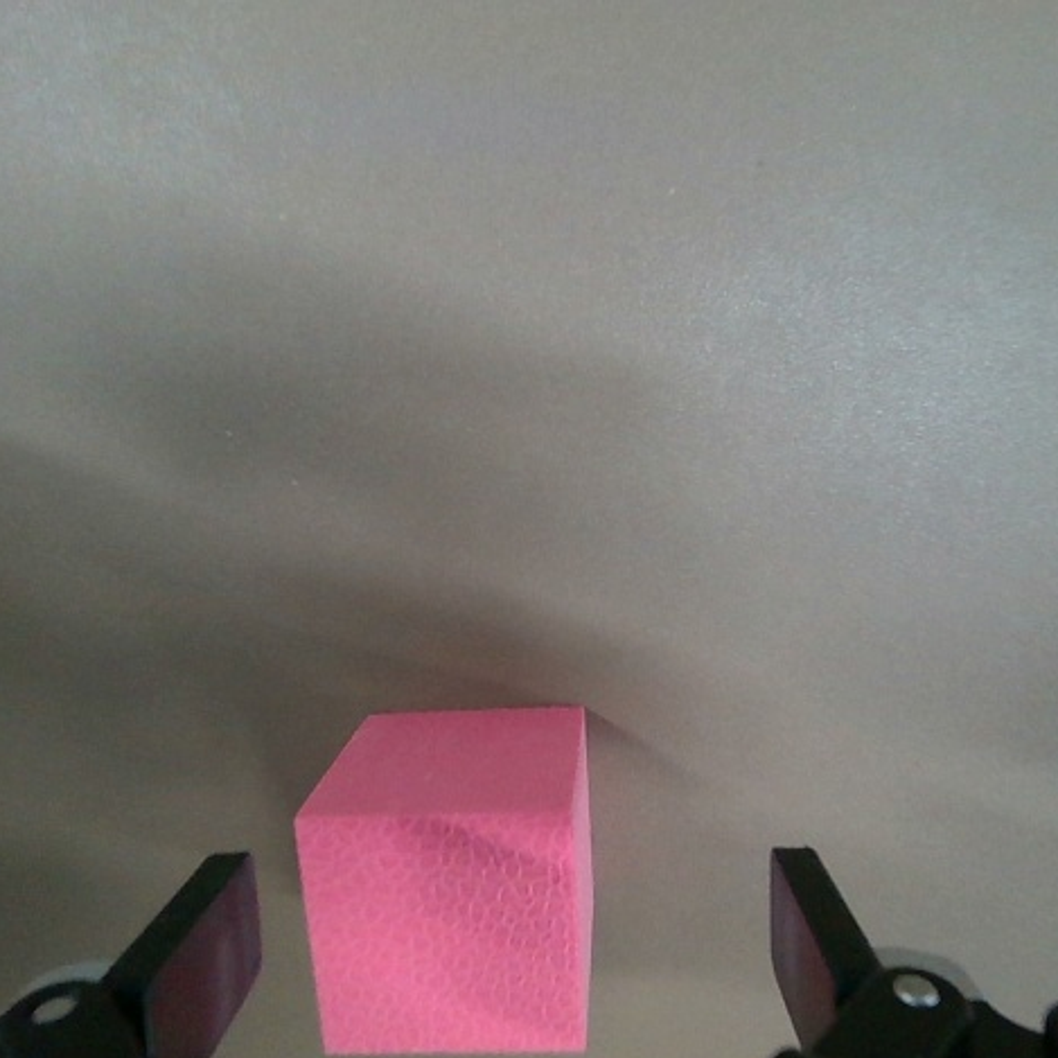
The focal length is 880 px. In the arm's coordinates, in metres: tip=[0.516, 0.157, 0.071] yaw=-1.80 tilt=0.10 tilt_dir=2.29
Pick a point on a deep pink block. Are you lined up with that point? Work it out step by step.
Deep pink block: pixel (445, 867)
Spot straight below the gripper: (527, 803)
Offset right in the image ≈ -0.018 m
Offset up in the image ≈ -0.011 m
Image right, in the arm's axes = (cos(yaw), sin(yaw)) = (cos(-1.80), sin(-1.80)) = (-0.227, -0.974)
Image up, in the arm's axes = (-sin(yaw), cos(yaw)) = (0.974, -0.227)
Move = offset right × image right + offset up × image up = -0.018 × (-0.227, -0.974) + (-0.011) × (0.974, -0.227) = (-0.007, 0.020) m
Target = tip + move = (0.516, 0.157) + (-0.007, 0.020) = (0.509, 0.177) m
Distance to move = √((-0.007)² + 0.020²) = 0.021 m
Lined up (within 0.02 m)? 0.021 ≥ 0.02, so no
